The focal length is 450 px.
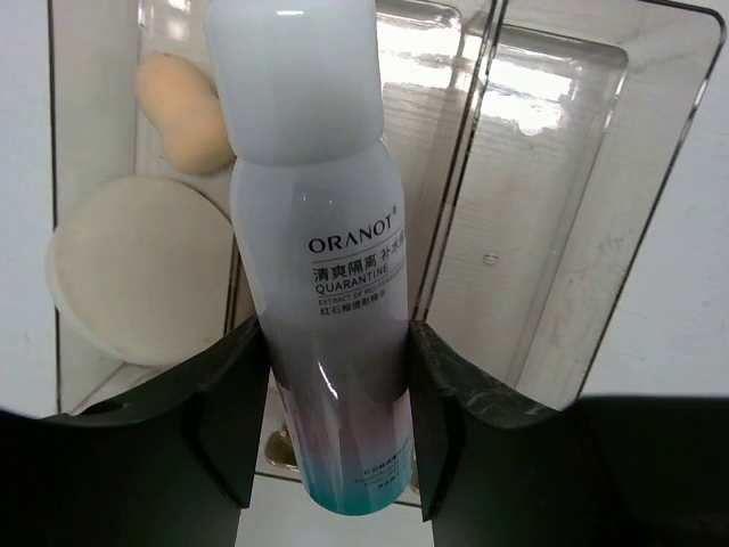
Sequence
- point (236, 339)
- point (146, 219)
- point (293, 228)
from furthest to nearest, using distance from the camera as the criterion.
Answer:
point (146, 219)
point (236, 339)
point (293, 228)

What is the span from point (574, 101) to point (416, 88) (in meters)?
0.077

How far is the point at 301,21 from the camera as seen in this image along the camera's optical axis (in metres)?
0.080

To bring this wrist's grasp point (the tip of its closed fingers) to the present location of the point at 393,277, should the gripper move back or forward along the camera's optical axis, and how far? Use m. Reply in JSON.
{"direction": "back", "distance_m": 0.034}

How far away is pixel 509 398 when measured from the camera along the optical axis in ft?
0.267

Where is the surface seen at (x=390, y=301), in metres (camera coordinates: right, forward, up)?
(0.009, 0.119, -0.006)

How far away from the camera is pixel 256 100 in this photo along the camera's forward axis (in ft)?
0.287

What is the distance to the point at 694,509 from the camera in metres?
0.029

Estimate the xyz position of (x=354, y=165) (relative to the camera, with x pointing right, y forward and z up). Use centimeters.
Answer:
(0.0, 9.7, 2.4)

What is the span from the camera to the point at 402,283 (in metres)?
0.122

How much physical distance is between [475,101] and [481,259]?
0.262 ft

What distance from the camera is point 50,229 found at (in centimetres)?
24.9

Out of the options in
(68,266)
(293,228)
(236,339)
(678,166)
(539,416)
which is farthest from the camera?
(678,166)

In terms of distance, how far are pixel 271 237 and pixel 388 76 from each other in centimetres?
14.7

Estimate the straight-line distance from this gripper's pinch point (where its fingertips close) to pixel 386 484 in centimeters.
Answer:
5.6

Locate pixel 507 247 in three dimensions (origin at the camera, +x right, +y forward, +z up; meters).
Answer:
(0.081, 0.238, 0.016)

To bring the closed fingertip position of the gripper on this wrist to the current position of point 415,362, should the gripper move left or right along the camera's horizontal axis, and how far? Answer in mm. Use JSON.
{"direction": "right", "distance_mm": 21}

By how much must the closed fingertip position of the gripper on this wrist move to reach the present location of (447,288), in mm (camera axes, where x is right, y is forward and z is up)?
(56, 98, 11)

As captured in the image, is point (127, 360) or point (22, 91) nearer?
point (127, 360)

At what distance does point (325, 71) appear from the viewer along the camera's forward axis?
0.085 metres

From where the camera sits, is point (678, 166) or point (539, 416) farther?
point (678, 166)

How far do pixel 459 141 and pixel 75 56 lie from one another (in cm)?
17.0

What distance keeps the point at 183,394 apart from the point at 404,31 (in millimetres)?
194

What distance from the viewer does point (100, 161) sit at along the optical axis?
210mm

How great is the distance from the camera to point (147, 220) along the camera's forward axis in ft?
0.650

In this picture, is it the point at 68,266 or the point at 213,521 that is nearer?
the point at 213,521

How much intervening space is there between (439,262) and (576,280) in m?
0.076
